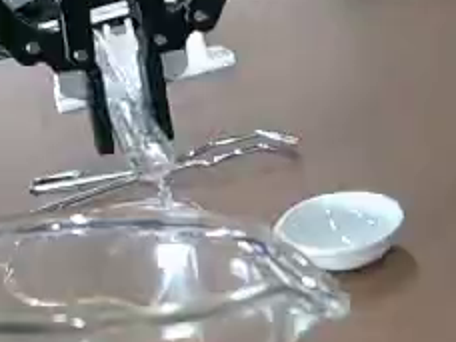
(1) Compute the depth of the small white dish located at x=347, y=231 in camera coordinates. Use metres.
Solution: 0.416
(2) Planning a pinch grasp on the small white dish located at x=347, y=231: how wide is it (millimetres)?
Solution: 65
